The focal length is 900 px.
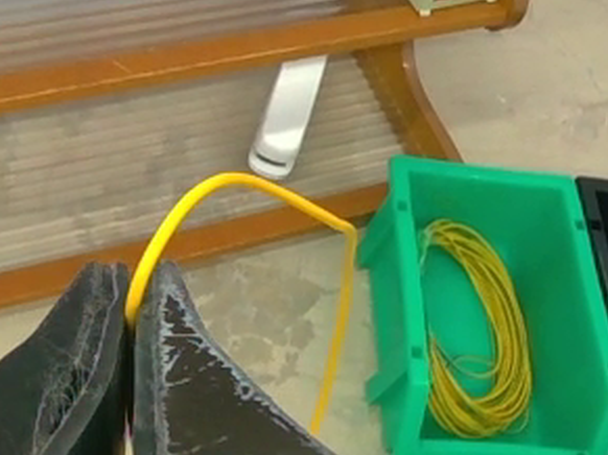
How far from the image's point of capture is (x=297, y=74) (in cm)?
59.5

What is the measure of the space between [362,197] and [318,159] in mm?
50

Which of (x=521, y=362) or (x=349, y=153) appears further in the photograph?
(x=349, y=153)

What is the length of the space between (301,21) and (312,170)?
146mm

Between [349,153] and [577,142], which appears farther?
[577,142]

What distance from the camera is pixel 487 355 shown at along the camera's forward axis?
23.51 inches

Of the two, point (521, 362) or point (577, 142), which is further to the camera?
point (577, 142)

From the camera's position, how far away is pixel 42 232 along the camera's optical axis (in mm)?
553

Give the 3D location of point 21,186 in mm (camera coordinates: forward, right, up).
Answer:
(563, -182, 26)

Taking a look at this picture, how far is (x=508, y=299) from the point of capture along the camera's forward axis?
24.11 inches

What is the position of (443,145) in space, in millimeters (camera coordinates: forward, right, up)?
(620, 92, 57)

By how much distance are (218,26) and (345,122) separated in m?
0.189

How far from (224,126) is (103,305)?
0.520 m

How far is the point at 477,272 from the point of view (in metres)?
0.612

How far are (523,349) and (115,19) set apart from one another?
32.7 centimetres

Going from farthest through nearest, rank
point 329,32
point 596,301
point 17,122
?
point 17,122, point 596,301, point 329,32

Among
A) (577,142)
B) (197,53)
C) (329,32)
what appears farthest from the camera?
(577,142)

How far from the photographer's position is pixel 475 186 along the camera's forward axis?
568mm

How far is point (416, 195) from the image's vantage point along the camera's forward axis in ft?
1.876

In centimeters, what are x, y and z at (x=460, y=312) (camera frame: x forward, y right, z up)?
(60.5, 9.8, -5.2)

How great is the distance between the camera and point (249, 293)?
573 mm

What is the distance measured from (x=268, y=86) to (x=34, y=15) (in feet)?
0.669

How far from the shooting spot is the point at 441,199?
57.8 centimetres
